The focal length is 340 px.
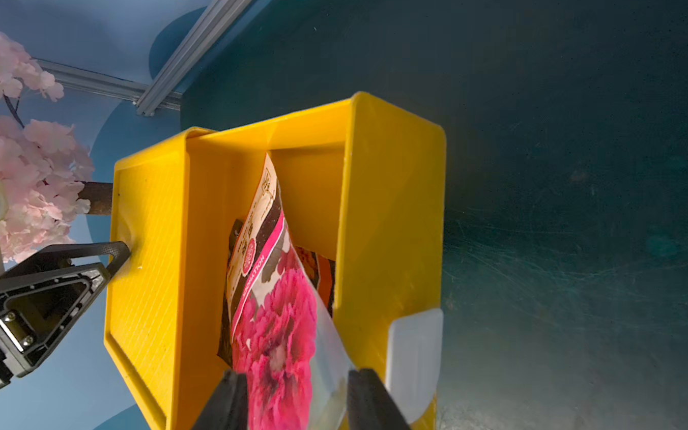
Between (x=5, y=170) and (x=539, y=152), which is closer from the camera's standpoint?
(x=539, y=152)

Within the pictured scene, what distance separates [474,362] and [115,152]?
82.4 centimetres

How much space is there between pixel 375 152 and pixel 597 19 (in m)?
0.224

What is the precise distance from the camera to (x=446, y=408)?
32.2cm

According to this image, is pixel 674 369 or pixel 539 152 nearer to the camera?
pixel 674 369

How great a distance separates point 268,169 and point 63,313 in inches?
8.05

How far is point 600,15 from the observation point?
0.844ft

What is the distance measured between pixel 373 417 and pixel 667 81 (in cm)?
26.6

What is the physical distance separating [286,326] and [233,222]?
0.395 ft

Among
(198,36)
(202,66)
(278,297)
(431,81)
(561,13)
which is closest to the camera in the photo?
(278,297)

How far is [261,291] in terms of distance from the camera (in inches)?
6.35

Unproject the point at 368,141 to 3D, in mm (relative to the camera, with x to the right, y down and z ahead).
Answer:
(8, -26, 130)

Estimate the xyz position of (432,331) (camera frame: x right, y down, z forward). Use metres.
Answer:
(0.035, 0.044, 0.151)

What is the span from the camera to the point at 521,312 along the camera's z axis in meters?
0.285

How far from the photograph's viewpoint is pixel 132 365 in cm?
26.6

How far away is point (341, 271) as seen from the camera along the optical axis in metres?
0.126

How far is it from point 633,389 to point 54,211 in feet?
1.881

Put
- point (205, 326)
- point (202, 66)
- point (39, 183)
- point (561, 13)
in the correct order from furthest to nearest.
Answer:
point (202, 66)
point (39, 183)
point (561, 13)
point (205, 326)

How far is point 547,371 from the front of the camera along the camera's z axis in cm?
27.4

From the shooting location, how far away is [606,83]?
0.834 feet

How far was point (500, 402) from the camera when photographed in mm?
294

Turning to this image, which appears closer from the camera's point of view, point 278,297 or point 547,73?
point 278,297

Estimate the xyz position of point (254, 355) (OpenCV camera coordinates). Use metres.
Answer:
(-0.041, 0.058, 0.149)
